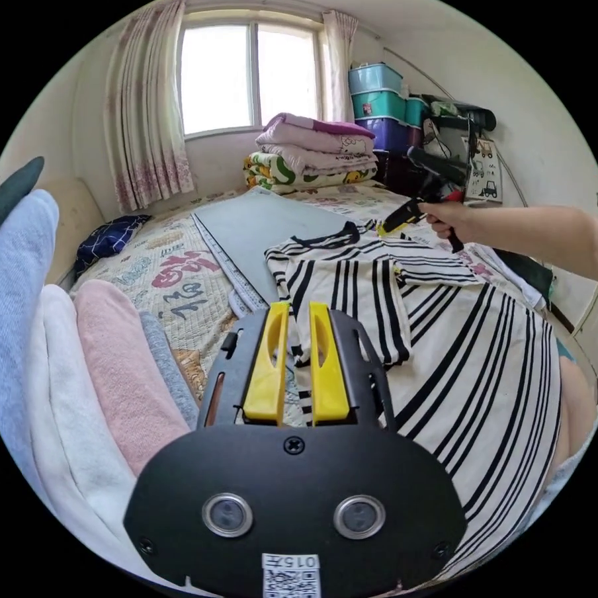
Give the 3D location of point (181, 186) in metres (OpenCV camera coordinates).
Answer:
(-0.890, -0.856, 1.084)

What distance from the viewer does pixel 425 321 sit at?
264 mm

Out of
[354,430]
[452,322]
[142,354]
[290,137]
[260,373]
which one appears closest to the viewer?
[354,430]

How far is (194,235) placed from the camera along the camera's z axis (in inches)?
25.17

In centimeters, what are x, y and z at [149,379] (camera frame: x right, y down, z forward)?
(-11.5, 6.1, 10.6)

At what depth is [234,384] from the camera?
69mm

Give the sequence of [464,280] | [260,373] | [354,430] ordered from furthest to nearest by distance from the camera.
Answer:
1. [464,280]
2. [260,373]
3. [354,430]

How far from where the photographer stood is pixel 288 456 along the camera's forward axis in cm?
4.2

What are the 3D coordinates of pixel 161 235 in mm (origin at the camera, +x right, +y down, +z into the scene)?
(-663, -307, 715)

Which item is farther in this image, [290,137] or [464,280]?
[290,137]

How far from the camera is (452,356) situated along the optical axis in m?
0.210

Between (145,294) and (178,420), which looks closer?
(178,420)

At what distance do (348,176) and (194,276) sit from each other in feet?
4.251

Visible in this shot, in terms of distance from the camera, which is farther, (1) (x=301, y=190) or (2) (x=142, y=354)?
(1) (x=301, y=190)

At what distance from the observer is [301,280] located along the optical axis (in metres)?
0.355

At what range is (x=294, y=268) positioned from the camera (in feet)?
1.264

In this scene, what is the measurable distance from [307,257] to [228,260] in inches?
7.90

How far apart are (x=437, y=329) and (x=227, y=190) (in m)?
1.761

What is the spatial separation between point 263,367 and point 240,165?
5.828 feet

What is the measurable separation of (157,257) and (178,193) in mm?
1116

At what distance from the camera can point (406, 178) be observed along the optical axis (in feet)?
4.961

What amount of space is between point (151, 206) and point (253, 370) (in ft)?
5.811

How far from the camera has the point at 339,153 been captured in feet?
3.392
